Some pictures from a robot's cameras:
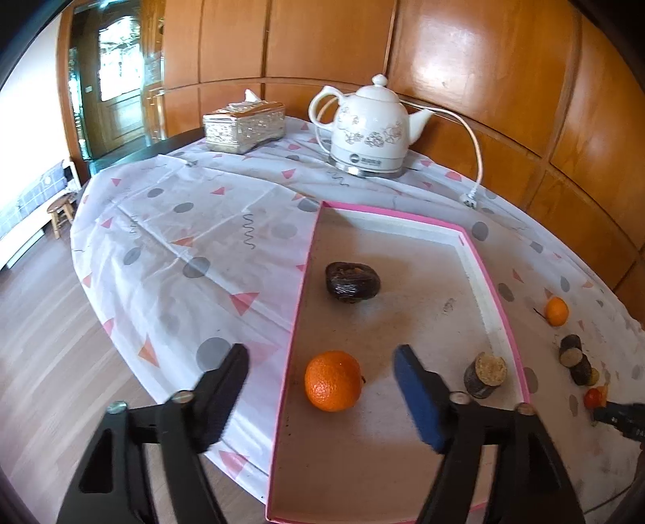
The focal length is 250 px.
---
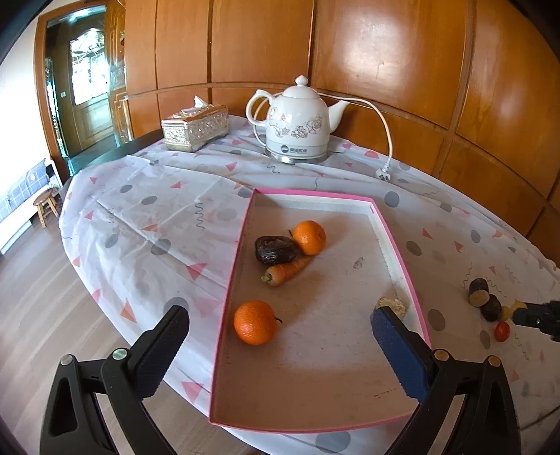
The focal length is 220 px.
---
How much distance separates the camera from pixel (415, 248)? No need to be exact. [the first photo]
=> 11 inches
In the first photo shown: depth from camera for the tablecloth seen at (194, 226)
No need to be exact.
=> 11 inches
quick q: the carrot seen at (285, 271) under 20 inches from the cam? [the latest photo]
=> yes
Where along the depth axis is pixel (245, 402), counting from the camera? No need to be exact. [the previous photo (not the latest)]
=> 6 inches
